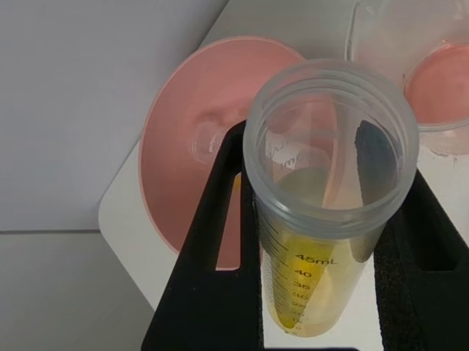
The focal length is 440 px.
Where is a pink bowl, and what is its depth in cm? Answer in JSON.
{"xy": [201, 105], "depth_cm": 33.4}
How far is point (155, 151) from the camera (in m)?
0.32
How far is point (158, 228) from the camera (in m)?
0.30
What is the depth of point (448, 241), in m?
0.08
